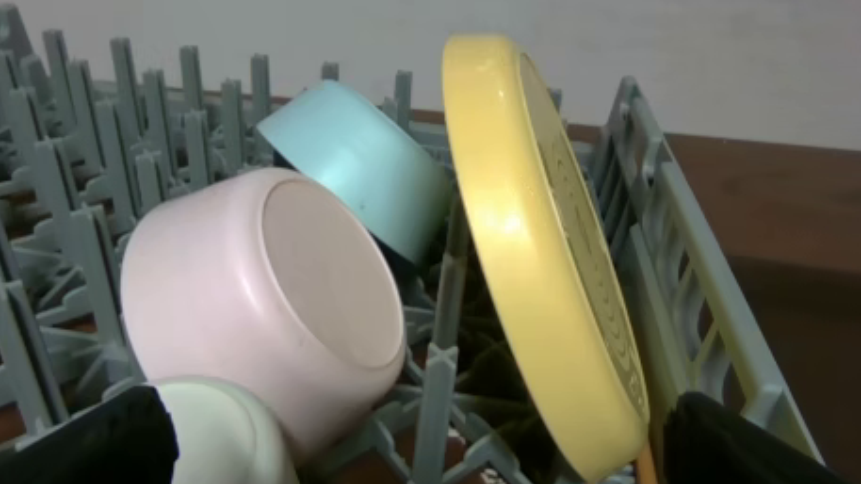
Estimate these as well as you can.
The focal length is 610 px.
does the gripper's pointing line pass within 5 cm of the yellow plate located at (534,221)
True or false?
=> true
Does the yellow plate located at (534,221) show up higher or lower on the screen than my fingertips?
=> higher
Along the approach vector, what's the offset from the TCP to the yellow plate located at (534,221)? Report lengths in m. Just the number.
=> 0.086
